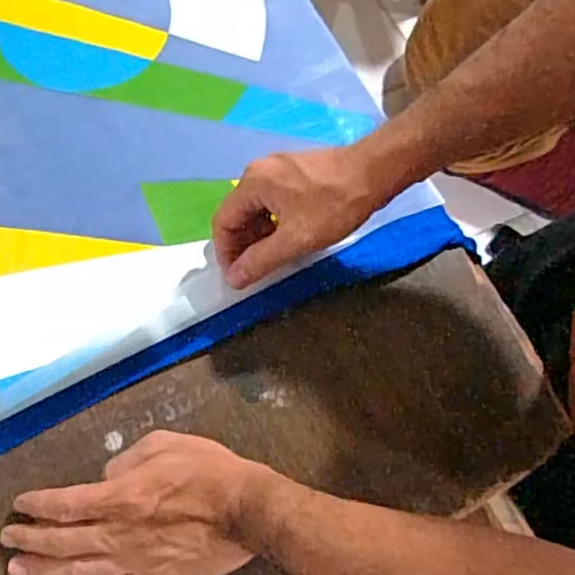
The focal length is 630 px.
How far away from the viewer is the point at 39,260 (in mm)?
475

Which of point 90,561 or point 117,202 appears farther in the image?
point 117,202

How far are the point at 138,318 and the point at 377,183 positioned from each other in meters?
0.205

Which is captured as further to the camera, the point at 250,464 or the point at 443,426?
the point at 443,426

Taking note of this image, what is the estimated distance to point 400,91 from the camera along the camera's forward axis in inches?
59.56

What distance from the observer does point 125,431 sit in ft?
1.462

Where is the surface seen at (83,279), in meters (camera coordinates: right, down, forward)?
(-0.162, -0.006, 0.476)

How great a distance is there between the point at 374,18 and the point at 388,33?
62mm

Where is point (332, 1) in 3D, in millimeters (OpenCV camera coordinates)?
(108, -741, 1641)

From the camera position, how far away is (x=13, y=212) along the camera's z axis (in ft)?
1.592

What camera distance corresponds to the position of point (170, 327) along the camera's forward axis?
0.446m

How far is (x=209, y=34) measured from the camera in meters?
0.561

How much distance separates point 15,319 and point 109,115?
0.627 feet

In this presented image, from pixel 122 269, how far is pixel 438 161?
0.796ft

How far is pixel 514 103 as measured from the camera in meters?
0.383

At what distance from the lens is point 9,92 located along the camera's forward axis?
521mm

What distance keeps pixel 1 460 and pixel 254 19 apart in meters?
0.430

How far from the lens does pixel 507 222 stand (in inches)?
57.70

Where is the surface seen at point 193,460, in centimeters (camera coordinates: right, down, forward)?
(-6.2, 11.0, 40.1)

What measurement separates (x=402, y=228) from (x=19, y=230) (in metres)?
0.307
